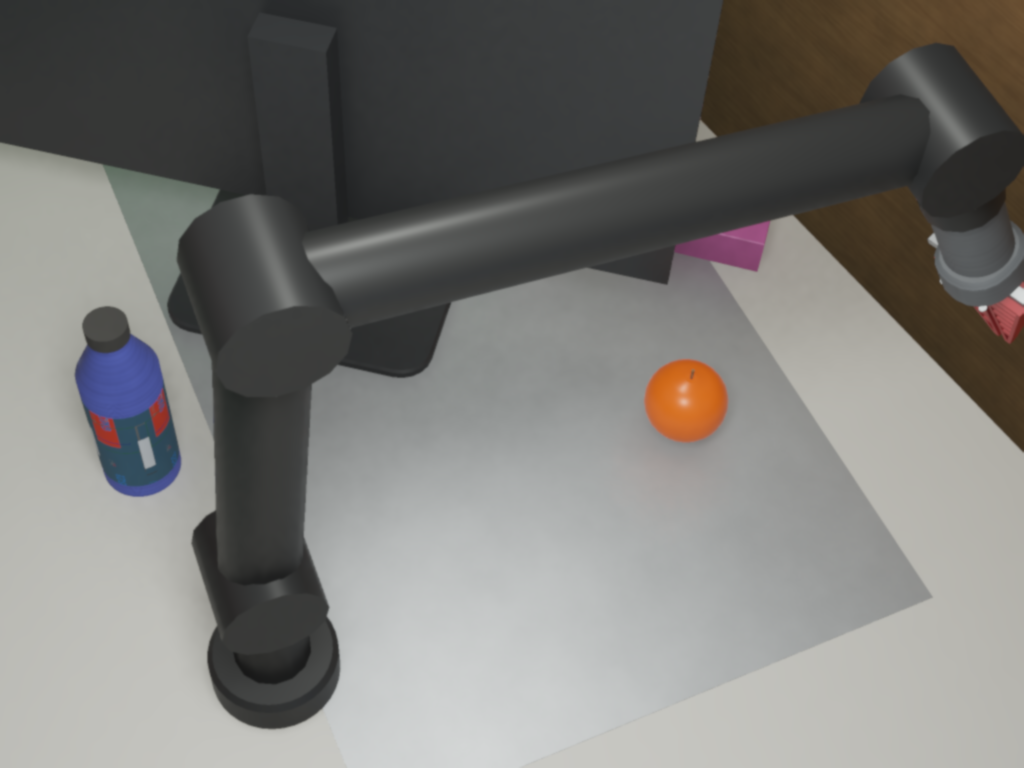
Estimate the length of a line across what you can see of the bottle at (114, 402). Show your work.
Physical span ≈ 5.6 cm
Edges: (84, 410), (165, 391)
Span in the image = sqrt((165 - 84)^2 + (410 - 391)^2) = 83 px
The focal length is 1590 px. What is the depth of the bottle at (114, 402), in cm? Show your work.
Depth = focal length * physical span / span in the image = 1590 * 5.6 / 83 = 107.3 cm
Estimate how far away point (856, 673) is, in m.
1.125
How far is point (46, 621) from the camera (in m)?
1.121
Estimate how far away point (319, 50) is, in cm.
106.6
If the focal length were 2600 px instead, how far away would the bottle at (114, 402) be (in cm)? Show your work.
Depth = focal length * physical span / span in the image = 2600 * 5.6 / 83 = 175.4 cm
